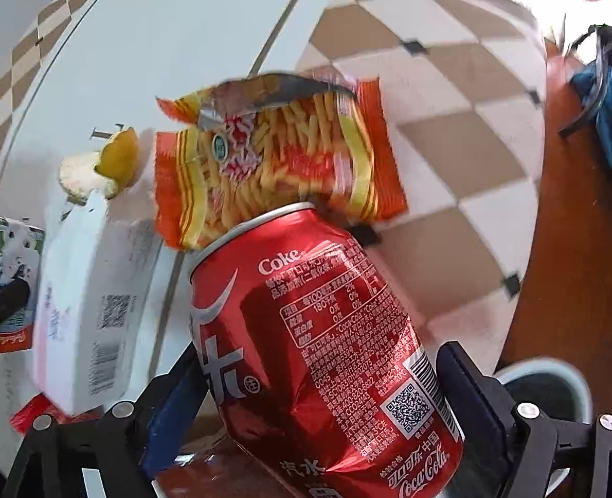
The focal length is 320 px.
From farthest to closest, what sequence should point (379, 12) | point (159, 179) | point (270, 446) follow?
1. point (379, 12)
2. point (159, 179)
3. point (270, 446)

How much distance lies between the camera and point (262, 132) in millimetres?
139

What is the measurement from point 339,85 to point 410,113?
0.133ft

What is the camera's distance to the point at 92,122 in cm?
16.9

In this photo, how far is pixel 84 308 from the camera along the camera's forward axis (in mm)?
115

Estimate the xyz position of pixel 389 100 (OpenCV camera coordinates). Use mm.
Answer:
(43, -79, 152)

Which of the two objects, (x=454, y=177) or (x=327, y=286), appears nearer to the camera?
(x=327, y=286)

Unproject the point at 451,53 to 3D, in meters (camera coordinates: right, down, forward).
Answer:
(0.086, -0.119, 0.152)

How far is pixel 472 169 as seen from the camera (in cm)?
14.5

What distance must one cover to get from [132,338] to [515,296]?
20.5cm

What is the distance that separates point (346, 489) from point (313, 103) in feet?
0.492

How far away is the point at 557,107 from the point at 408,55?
2.472ft

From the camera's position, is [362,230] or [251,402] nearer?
[251,402]

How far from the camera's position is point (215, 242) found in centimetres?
9.7

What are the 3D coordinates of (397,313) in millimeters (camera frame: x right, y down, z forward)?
(29, 21, 98)

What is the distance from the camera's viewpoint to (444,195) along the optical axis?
0.477 ft

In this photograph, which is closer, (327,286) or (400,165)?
(327,286)

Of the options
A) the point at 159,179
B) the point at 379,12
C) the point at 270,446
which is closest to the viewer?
the point at 270,446

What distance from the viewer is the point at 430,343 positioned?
5.51 inches

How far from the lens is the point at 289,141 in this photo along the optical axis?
0.137m

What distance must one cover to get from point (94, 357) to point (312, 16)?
0.227 m

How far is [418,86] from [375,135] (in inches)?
1.92

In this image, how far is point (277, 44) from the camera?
0.161 metres
